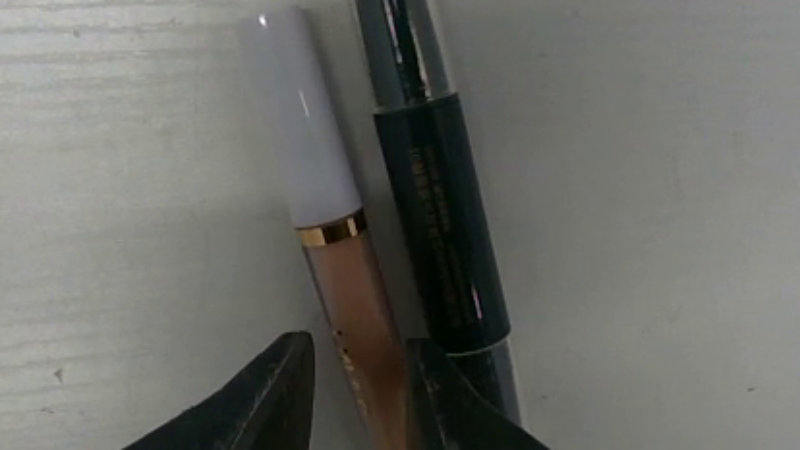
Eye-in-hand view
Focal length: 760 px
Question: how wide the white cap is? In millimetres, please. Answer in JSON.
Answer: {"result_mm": 12}

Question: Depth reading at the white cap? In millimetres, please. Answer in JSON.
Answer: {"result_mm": 137}

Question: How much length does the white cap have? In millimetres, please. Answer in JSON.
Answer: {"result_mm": 40}

